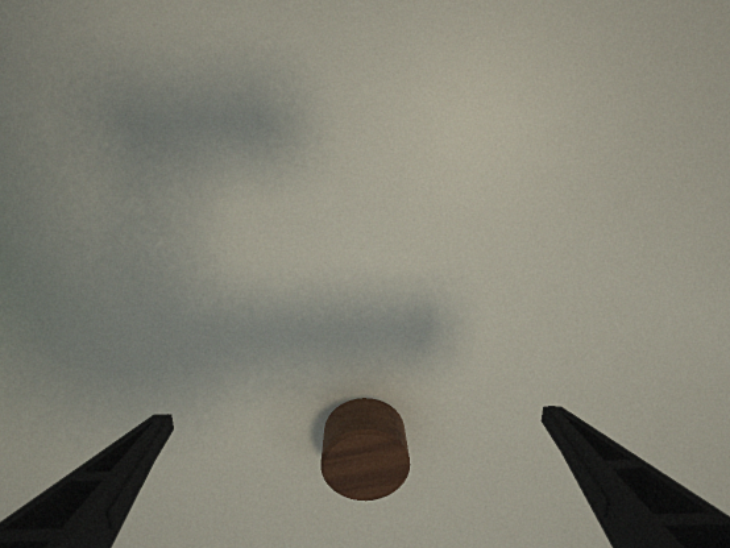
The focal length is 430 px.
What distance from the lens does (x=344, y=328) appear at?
17.9 centimetres

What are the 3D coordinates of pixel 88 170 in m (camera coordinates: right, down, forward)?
(-0.100, -0.038, 0.157)

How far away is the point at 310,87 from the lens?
0.489ft

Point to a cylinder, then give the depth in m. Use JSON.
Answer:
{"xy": [365, 449], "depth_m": 0.171}

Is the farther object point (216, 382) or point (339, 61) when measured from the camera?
point (216, 382)

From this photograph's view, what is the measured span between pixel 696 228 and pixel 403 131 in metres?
0.120

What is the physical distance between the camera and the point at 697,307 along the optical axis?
17.9 centimetres

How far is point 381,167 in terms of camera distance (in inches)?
6.24

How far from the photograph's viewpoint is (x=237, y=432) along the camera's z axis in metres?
0.195

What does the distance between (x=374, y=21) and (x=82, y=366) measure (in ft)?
0.584

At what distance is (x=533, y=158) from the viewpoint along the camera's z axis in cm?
15.8

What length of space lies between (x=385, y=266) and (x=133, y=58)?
113 millimetres

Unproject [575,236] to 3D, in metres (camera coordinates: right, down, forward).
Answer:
(0.081, -0.015, 0.168)

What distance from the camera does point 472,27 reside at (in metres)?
0.144

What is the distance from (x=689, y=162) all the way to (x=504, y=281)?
0.257 feet

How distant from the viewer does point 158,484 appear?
0.204 meters
